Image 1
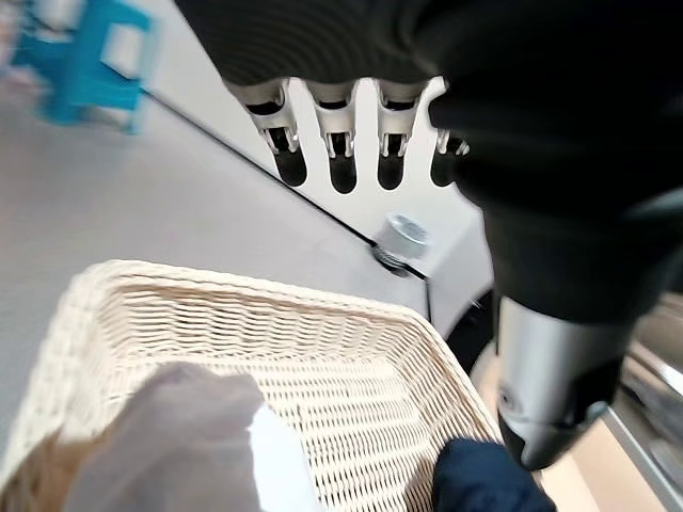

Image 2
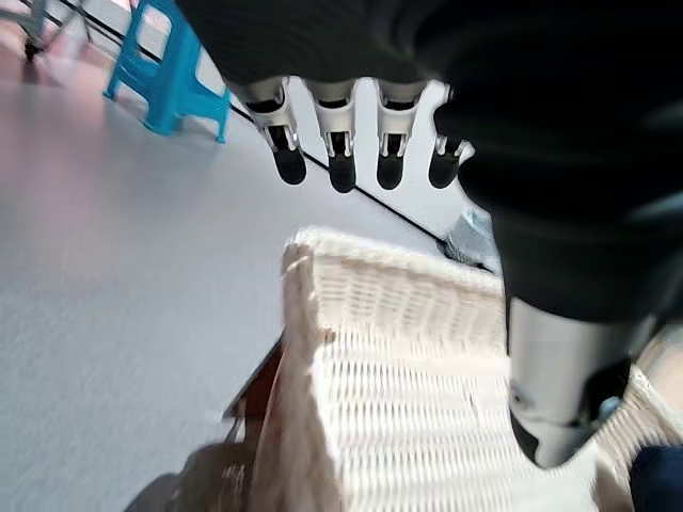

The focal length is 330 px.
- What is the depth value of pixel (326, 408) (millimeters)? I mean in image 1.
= 337
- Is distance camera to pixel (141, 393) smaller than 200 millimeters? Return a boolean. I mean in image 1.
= True
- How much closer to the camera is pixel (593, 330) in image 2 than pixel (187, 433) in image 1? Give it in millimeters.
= 64
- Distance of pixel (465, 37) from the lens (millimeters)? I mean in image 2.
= 52
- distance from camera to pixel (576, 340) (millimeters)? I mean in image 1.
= 70
